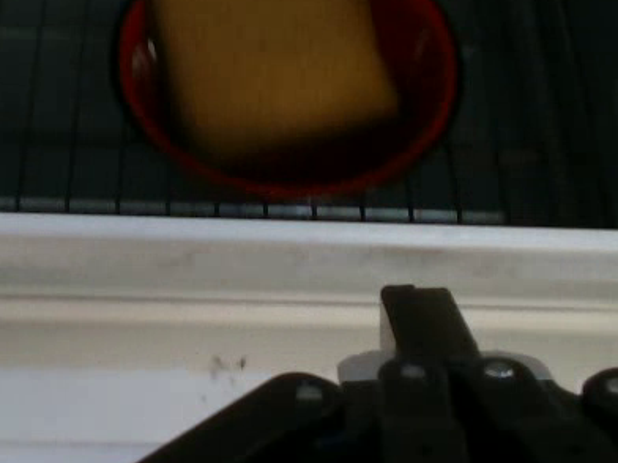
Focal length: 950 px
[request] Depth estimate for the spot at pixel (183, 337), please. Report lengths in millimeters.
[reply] Roughly 470 millimeters from the viewpoint.
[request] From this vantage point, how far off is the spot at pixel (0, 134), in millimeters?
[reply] 468 millimeters, roughly.
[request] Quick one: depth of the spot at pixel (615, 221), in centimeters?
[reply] 43.6 centimeters from the camera.
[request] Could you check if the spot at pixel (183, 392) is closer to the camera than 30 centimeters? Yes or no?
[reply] no
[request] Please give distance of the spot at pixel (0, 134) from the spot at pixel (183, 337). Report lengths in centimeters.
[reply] roughly 13.7 centimeters
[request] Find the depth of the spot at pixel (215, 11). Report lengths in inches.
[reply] It's about 17.0 inches away.
